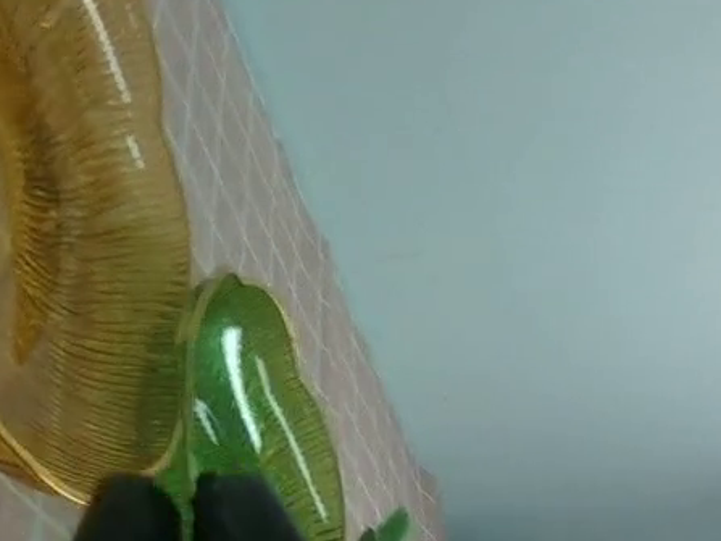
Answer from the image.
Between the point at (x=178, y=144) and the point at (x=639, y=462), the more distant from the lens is the point at (x=639, y=462).
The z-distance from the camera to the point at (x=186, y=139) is 29.2 in.
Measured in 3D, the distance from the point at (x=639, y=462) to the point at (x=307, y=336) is 15.4 in.
